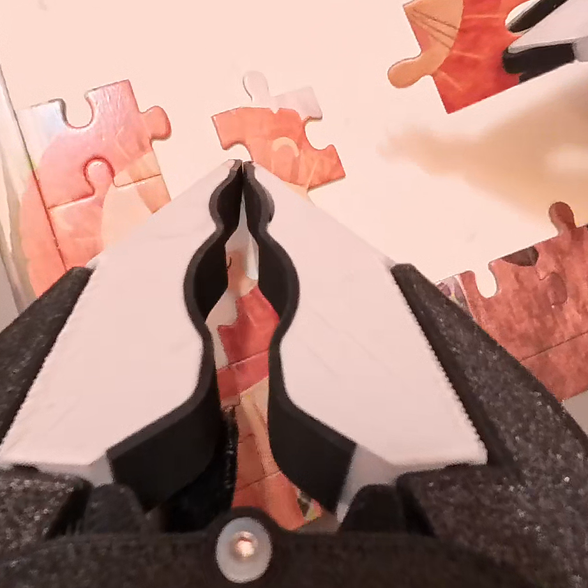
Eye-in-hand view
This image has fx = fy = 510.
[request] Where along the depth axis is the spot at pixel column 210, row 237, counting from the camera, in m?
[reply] 0.101
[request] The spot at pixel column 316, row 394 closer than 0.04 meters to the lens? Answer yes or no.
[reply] No
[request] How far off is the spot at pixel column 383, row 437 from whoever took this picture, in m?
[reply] 0.071
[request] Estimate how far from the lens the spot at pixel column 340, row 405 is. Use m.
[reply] 0.074
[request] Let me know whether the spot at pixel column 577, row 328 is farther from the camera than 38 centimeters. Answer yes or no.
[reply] No
